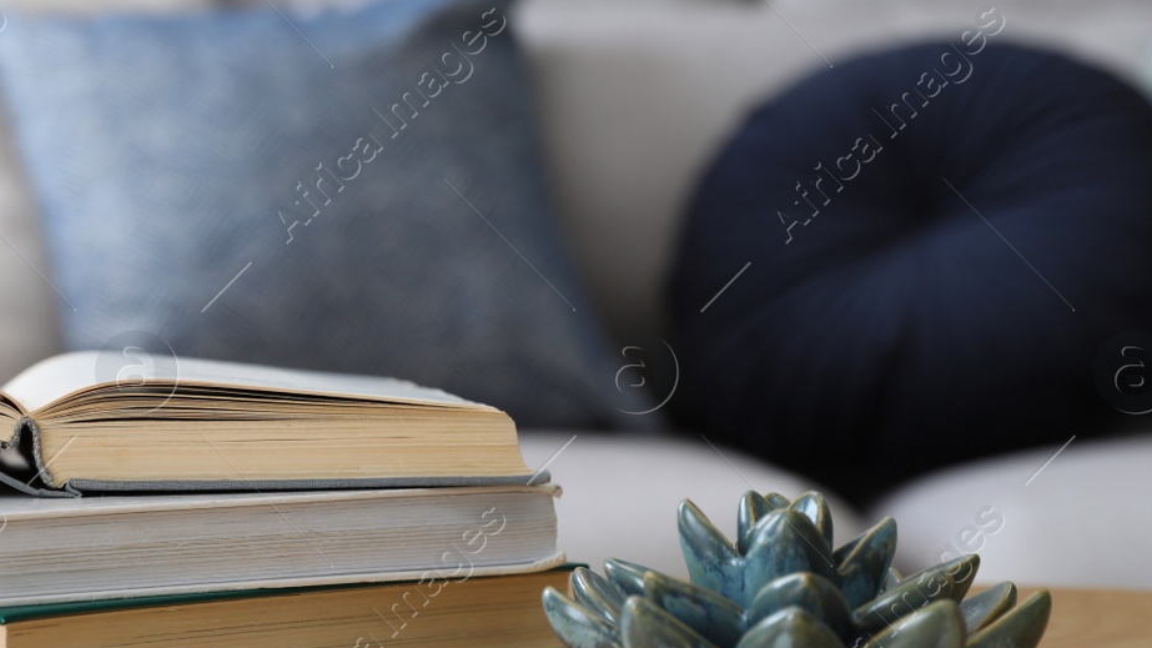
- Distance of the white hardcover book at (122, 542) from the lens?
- 73.3 centimeters.
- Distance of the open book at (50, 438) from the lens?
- 73.3 centimeters.
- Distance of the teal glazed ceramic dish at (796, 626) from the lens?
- 67.1 centimeters.
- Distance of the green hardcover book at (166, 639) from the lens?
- 73.4 centimeters.
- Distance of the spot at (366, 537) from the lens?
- 76.0 centimeters.
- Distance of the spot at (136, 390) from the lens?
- 73.7 centimeters.
